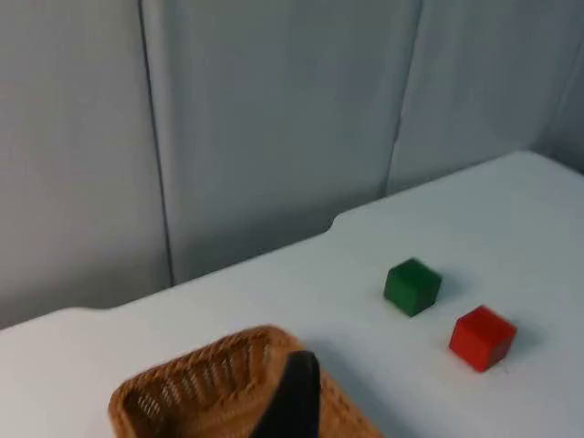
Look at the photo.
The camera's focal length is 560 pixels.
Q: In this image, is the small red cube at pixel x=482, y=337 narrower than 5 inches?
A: Yes.
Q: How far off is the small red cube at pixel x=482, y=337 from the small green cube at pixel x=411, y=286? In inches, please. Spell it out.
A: Four inches.
